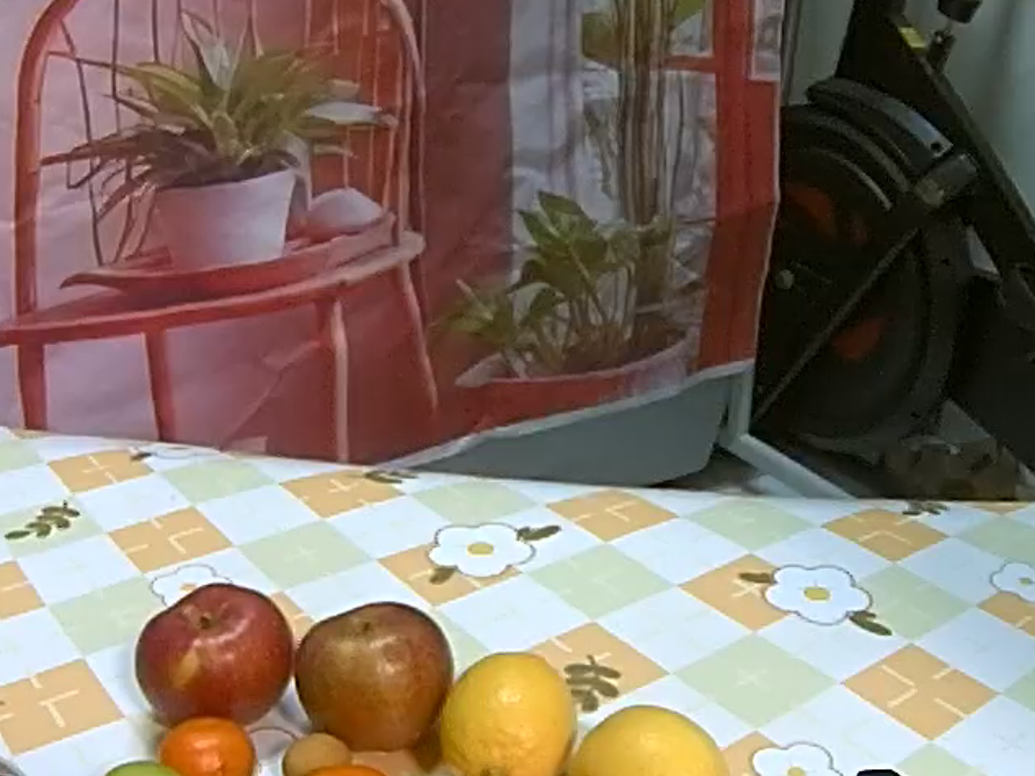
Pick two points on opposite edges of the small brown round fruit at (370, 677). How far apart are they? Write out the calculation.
True size ≈ 6.4 cm
Endpoints: (296, 686), (452, 669)
Apparent size = √((452 − 296)² + (686 − 669)²) = 157 px
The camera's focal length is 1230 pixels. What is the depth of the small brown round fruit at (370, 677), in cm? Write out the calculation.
Distance from the camera = focal length × true size / apparent size = 1230 × 6.4 / 157 = 50.1 cm
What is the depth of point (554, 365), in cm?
140.8
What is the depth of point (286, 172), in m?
1.135
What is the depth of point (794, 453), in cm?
164.7
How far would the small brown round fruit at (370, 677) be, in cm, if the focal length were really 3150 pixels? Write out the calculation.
Distance from the camera = focal length × true size / apparent size = 3150 × 6.4 / 157 = 128.4 cm
